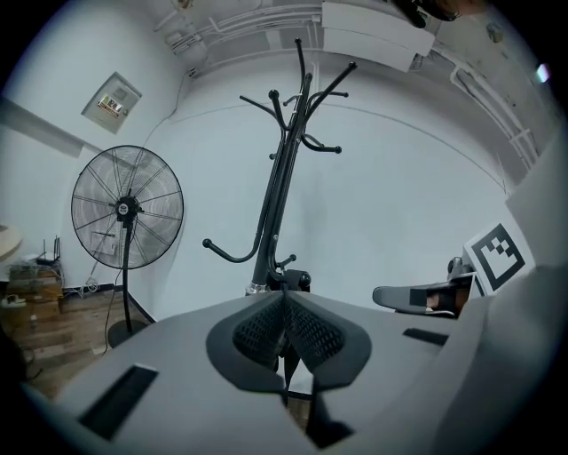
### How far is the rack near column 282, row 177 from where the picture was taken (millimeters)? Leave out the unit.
313

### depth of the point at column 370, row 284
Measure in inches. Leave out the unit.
25.1

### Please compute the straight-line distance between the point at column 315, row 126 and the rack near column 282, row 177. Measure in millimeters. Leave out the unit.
856

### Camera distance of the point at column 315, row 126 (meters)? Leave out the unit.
0.848

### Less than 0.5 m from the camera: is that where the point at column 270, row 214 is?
yes

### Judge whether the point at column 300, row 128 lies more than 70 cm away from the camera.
no

